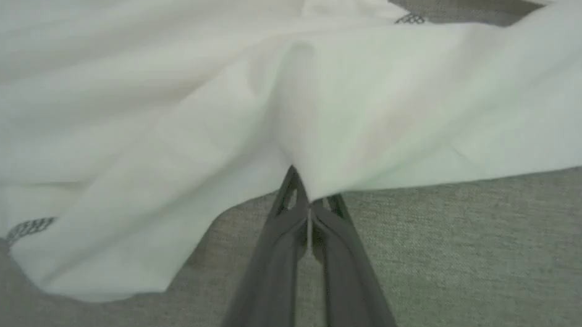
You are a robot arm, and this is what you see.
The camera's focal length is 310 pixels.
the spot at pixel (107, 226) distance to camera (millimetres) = 101
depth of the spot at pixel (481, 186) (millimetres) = 112
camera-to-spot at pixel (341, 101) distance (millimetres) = 95
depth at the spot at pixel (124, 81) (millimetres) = 110
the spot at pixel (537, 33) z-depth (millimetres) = 86
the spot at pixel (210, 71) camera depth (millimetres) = 108
